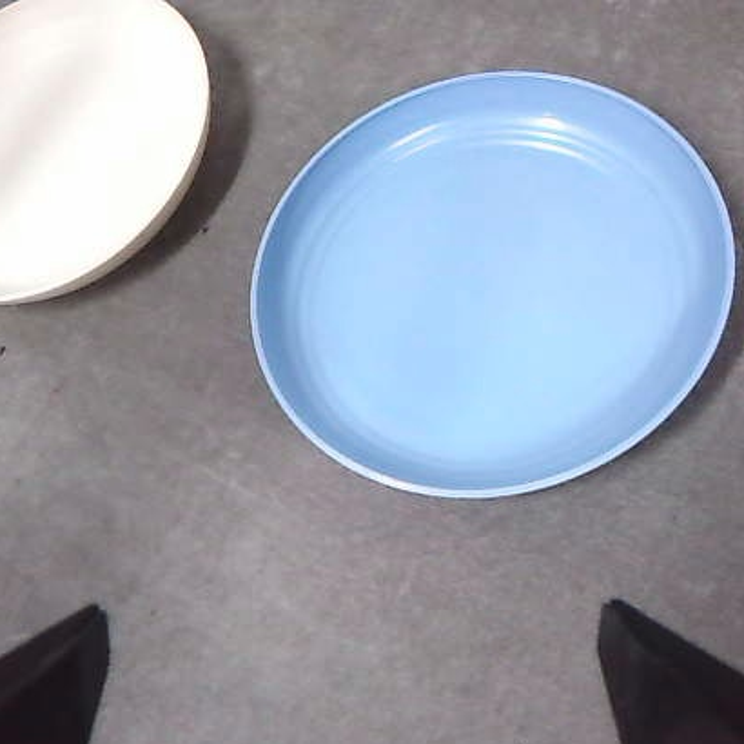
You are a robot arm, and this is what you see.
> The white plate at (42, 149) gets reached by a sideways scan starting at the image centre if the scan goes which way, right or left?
left
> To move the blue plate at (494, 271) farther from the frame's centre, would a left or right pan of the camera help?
left
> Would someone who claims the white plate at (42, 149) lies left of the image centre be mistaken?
no
